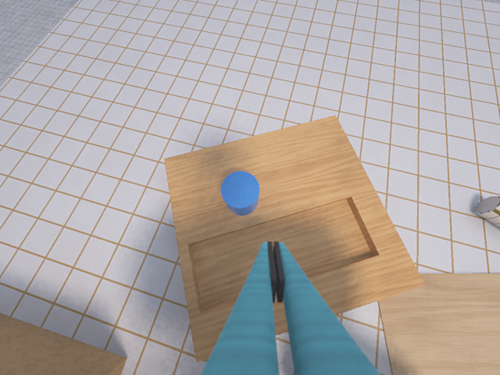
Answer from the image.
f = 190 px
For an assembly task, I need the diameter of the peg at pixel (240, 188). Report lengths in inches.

around 1.0 inches

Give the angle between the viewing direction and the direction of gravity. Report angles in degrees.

around 19 degrees

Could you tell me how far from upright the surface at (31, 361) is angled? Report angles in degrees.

around 0 degrees

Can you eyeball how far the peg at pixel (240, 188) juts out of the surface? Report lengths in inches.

around 1.0 inches

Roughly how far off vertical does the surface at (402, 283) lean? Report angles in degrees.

around 90 degrees

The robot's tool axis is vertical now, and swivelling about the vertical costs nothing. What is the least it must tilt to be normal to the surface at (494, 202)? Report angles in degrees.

around 89 degrees

